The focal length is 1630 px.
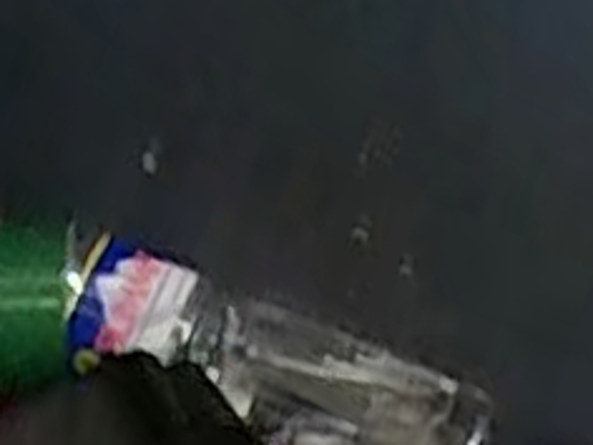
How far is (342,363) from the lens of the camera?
829 millimetres

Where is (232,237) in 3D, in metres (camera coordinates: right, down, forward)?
(-0.032, 0.008, 0.841)

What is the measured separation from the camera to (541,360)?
2.758 feet

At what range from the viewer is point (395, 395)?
2.685ft

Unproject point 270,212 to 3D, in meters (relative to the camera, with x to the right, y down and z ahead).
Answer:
(-0.013, -0.005, 0.817)

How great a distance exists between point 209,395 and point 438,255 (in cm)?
13.0

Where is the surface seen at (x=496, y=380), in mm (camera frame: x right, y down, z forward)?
(106, 84, 865)

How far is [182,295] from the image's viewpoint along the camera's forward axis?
2.620 ft

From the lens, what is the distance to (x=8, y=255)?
31.14 inches

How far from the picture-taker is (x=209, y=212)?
830 millimetres

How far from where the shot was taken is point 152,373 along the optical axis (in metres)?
0.778

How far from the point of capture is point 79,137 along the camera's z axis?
0.813 m

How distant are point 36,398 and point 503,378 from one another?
246 mm

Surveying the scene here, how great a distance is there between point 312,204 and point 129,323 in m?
0.105

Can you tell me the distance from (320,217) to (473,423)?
0.129 meters

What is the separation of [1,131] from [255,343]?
163 millimetres

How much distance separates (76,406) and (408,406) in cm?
16.3

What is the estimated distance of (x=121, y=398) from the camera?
0.779 meters
